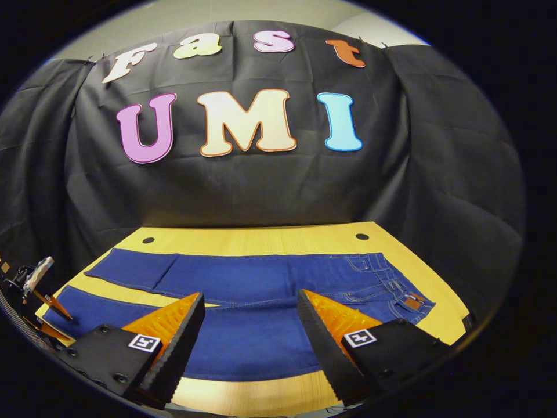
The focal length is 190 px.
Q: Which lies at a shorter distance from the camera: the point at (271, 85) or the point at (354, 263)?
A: For the point at (271, 85) versus the point at (354, 263), closer to the camera is the point at (354, 263).
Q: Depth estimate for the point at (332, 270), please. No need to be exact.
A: The point at (332, 270) has a depth from the camera of 46 cm.
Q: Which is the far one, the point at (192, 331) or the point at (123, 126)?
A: Between the point at (192, 331) and the point at (123, 126), the more distant from the lens is the point at (123, 126).
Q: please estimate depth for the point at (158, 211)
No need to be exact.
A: Looking through the camera, the point at (158, 211) is about 71 cm away.
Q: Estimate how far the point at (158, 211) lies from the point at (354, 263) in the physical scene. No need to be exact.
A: The segment joining the point at (354, 263) and the point at (158, 211) has a length of 81 cm.
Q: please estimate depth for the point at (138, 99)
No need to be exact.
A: From the viewpoint of this photo, the point at (138, 99) is 52 cm away.
